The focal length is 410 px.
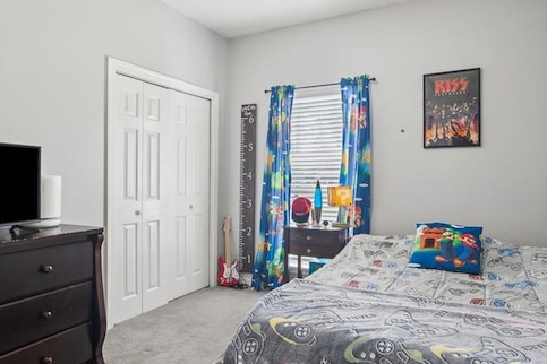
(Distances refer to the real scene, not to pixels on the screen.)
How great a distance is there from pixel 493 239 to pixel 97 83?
322cm

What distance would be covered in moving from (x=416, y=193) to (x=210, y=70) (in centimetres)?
242

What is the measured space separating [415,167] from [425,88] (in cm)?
68

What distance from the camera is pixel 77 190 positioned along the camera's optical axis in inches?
117

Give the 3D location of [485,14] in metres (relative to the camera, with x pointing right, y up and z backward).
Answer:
(1.73, 1.37, -3.34)

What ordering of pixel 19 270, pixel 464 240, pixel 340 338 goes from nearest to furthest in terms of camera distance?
pixel 340 338, pixel 19 270, pixel 464 240

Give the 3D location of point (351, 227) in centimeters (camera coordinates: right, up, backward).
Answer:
(72, -43, -374)

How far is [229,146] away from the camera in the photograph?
4.54 m

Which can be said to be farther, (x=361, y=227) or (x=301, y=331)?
(x=361, y=227)

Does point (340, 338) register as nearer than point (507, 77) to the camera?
Yes

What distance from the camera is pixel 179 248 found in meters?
3.97

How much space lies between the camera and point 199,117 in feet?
13.9

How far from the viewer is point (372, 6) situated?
3745 millimetres

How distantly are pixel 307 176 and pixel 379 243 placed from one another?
122cm

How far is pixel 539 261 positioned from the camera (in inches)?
99.2

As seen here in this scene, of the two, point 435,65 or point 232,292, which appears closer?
point 435,65

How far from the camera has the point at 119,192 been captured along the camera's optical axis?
3.32 meters

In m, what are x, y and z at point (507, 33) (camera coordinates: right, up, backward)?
(1.87, 1.18, -3.25)

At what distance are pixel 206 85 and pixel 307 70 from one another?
1.05 metres

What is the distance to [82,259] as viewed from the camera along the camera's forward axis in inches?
90.0

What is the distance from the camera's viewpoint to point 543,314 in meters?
1.73

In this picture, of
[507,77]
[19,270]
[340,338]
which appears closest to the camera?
[340,338]

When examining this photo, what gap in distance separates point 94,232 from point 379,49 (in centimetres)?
286
